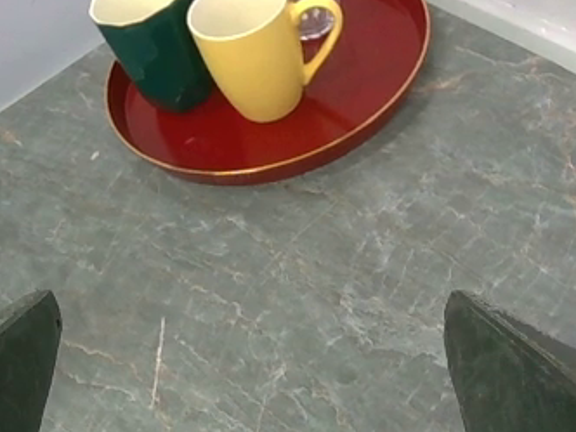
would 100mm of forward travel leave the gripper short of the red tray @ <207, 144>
yep
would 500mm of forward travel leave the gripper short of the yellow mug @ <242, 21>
nope
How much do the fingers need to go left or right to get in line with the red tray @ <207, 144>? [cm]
4.2cm left
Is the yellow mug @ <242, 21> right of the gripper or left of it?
left
